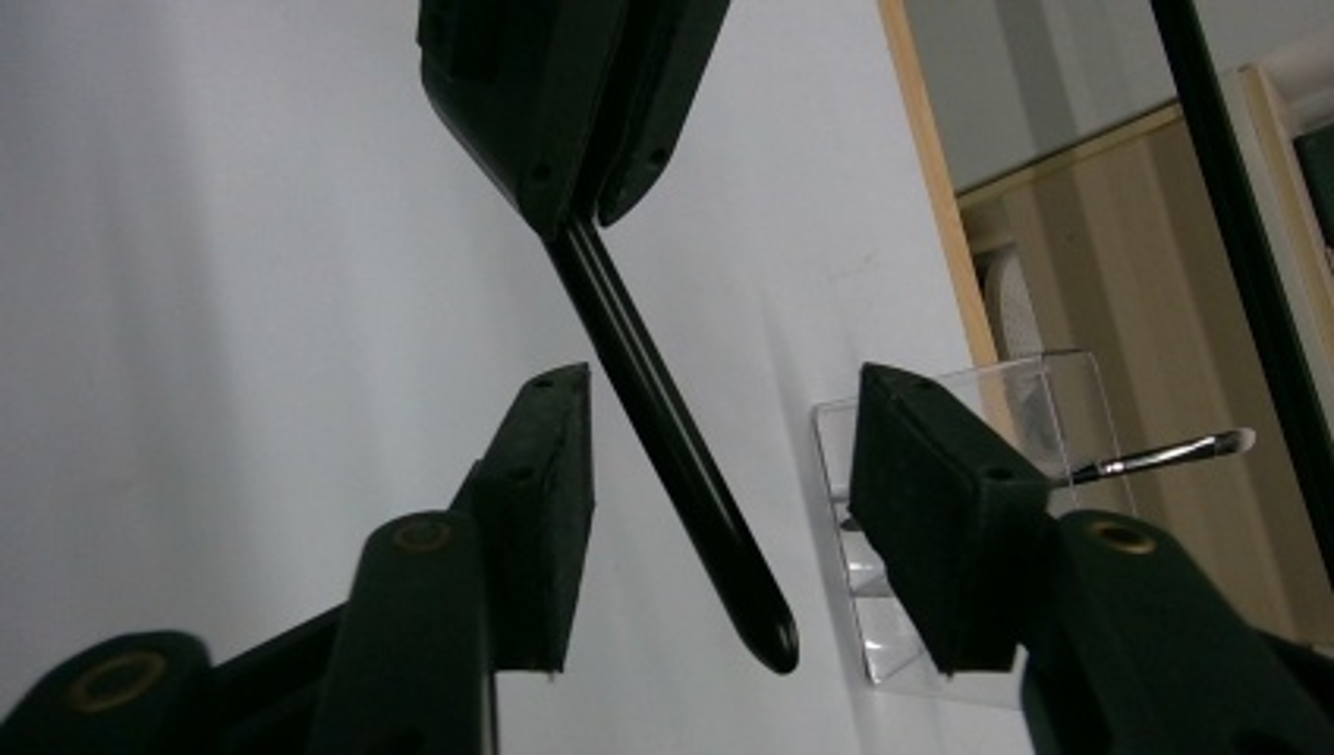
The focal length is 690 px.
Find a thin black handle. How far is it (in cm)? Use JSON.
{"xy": [624, 341], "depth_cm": 9.0}
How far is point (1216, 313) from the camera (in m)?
1.175
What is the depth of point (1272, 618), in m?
1.152
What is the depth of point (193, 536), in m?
0.150
